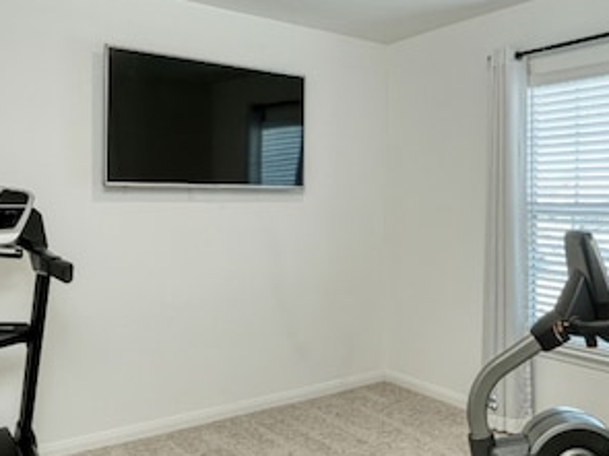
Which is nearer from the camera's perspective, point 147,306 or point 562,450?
point 562,450

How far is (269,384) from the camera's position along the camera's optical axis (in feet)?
13.0

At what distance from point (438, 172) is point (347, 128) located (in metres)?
0.70

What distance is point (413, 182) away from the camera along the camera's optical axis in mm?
4237

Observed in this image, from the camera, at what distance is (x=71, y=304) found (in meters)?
3.20

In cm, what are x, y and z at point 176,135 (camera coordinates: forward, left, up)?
(343, 70, 52)

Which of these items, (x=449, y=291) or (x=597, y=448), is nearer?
(x=597, y=448)

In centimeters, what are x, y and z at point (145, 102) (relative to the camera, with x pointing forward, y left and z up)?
(330, 84, 67)

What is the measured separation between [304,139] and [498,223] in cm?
134

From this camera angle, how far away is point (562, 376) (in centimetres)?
339

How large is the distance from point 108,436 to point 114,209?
1.18 m

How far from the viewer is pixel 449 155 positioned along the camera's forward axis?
395cm

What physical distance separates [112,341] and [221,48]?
1754 millimetres

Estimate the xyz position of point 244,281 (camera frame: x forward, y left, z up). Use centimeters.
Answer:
(382, 36, -32)

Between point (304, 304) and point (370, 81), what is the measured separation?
1.62 m

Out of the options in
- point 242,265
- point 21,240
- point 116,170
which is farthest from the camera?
point 242,265

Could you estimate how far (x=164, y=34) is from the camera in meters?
3.40

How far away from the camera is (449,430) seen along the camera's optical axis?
11.6 feet

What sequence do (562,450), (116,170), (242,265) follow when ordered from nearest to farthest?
(562,450), (116,170), (242,265)

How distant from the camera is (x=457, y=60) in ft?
12.7

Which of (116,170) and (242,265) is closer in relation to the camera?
(116,170)

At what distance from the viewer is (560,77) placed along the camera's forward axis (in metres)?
3.31

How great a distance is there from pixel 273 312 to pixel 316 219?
0.67 m
